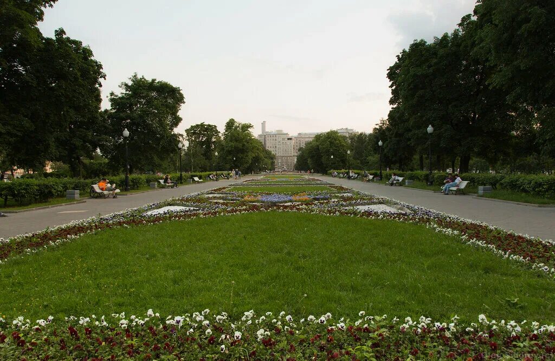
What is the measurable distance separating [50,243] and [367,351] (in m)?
6.10

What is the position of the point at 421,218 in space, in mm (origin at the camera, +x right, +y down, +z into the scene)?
(3740, 975, 8391)

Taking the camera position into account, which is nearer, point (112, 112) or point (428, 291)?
point (428, 291)

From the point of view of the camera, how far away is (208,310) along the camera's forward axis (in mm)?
3279

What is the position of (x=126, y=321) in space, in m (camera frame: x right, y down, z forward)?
(-1.39, 1.29, 2.97)

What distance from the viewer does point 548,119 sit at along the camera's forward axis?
16.1 metres

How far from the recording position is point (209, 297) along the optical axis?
12.0ft

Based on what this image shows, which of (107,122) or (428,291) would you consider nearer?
(428,291)

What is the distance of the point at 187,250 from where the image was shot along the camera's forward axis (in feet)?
18.1

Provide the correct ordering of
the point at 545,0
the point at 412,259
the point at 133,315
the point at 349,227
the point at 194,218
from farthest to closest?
1. the point at 545,0
2. the point at 194,218
3. the point at 349,227
4. the point at 412,259
5. the point at 133,315

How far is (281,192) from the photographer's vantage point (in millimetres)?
17562

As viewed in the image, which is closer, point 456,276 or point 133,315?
point 133,315

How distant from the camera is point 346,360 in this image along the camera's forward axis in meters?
2.34

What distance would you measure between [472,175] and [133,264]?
2021 cm

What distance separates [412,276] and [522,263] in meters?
1.94

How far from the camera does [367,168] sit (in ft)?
224

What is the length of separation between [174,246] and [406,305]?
3980 mm

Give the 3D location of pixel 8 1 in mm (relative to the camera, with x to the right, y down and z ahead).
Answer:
(-11604, -7716, 14000)

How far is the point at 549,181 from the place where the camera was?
13.0 meters

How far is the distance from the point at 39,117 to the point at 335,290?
1973 centimetres

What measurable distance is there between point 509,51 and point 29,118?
2546cm

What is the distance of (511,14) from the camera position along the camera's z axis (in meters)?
15.4

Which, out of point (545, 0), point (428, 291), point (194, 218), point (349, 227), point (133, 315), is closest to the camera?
point (133, 315)
